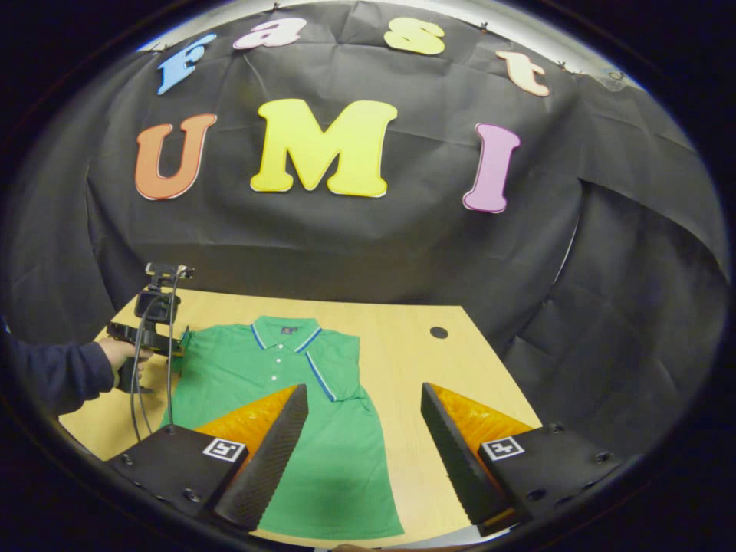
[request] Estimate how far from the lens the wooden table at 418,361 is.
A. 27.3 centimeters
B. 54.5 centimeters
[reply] B.
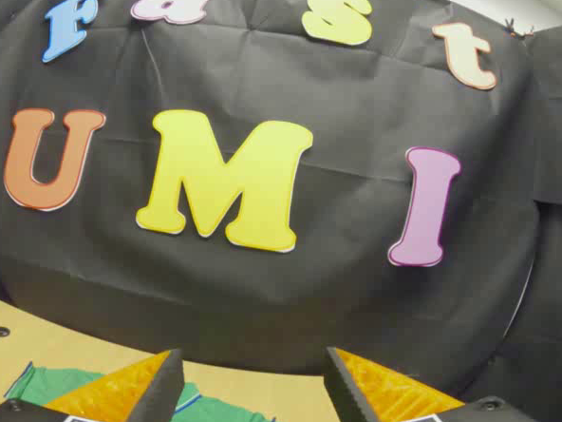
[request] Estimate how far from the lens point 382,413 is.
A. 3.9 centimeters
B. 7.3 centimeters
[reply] B.
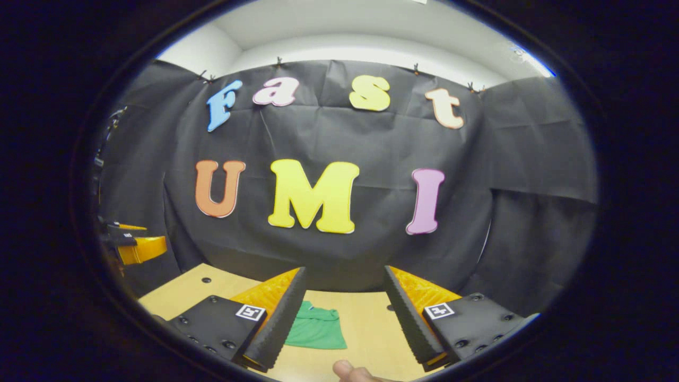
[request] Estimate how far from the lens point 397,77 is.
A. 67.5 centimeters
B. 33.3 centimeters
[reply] A.
